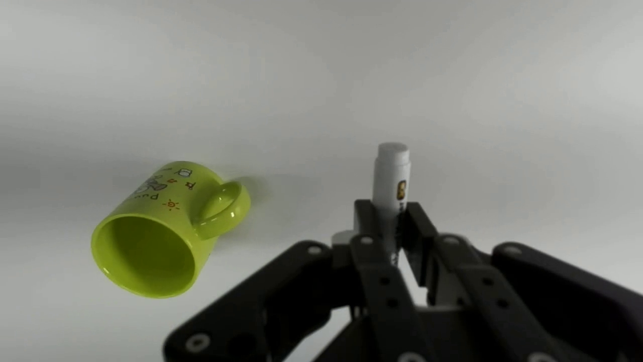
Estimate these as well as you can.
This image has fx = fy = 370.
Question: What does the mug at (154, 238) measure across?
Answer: around 8.0 centimeters

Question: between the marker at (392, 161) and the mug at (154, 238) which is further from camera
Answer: the mug

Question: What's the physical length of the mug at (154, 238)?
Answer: around 12.5 centimeters

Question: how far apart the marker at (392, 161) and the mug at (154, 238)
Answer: around 28.2 centimeters

